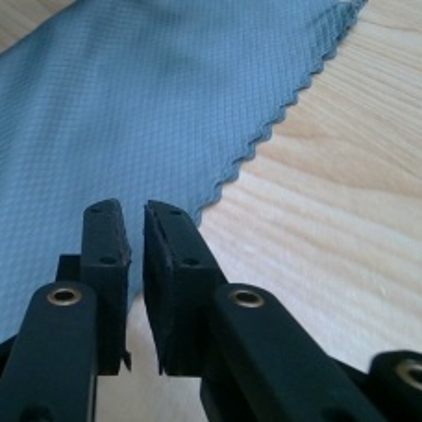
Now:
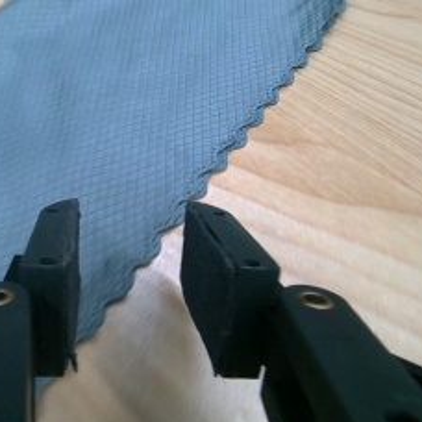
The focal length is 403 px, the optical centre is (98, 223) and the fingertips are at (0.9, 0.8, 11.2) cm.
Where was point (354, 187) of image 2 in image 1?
[365, 174]
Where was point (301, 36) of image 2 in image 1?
[317, 45]
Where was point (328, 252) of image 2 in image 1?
[344, 227]
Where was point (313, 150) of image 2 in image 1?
[330, 143]
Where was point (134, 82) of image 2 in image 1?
[172, 84]
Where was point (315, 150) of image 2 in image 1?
[331, 143]
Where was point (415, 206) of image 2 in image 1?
[419, 190]
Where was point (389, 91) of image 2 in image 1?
[396, 94]
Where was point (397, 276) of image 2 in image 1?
[403, 247]
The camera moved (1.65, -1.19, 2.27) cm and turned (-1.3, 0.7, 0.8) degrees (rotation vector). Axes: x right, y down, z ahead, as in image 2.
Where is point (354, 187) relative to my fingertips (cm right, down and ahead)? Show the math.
In image 1: (365, 174)
Lens distortion: small
Without the rotation = (365, 174) rotated by (1.3, -0.7, -0.8) degrees = (358, 161)
Disparity in y = 161 − 187 = -26 px
Pixels from centre = 161 − 223 = -62 px
Depth = (focal length × move down − pixels from centre × move ahead) / disparity = (403 × (-1.19) − (-62) × 2.27) / (-26) = (-479.57 − (-140.74)) / (-26) = -338.83 / (-26) = 13.0 cm
Right of the camera = (x − centre x) × depth / focal length = (354 − 98) × 13.0 / 403 = 8.3 cm
Down from the camera = (y − centre y) × depth / focal length = (187 − 223) × 13.0 / 403 = -1.2 cm
Offset = (right, down, depth) − fingertips = (8.3, -1.2, 13.0) − (0.9, 0.8, 11.2) = (7.4, -2.0, 1.8) cm
Between the fingers? no
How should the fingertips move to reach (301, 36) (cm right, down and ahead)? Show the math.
In image 1: (317, 45)
Lens distortion: small
Without the rotation = (317, 45) rotated by (1.3, -0.7, -0.8) degrees = (310, 32)
Disparity in x = 310 − 301 = 9 px, too small to triangulate
Depth ≈ 17.2 cm
Right of the camera ≈ 8.8 cm
Down from the camera ≈ -8.1 cm
Offset = (right, down, depth) − fingertips = (8.8, -8.1, 17.2) − (0.9, 0.8, 11.2) = (7.9, -8.9, 6.0) cm
Between the fingers? no
